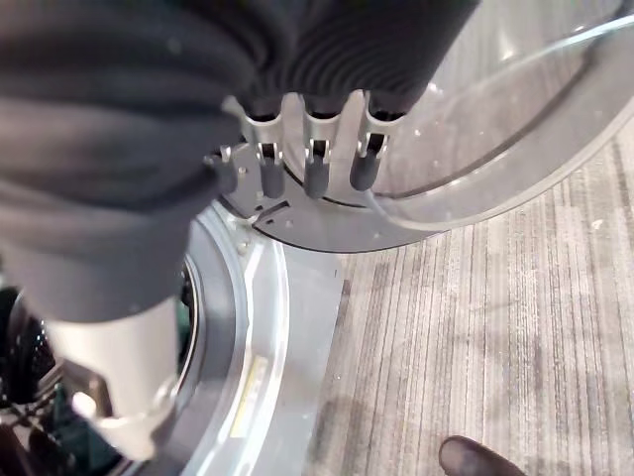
How long would a straight line from the spot at pixel [203, 203] to the spot at pixel [157, 313] be? Use mm. Answer: 37 mm
Please tell me the depth of the spot at pixel [581, 240] as seen from the camera. Use mm. Answer: 606 mm
Based on this photo, what's the distance between the spot at pixel [404, 428] and the spot at pixel [567, 304]? Use mm. Answer: 377 mm
From this vantage point, how far off is the spot at pixel [317, 45]? Use mm. Answer: 70 mm
Please compute the straight-line distance between the spot at pixel [317, 45] and the spot at pixel [582, 215]. Use mm. Answer: 777 mm
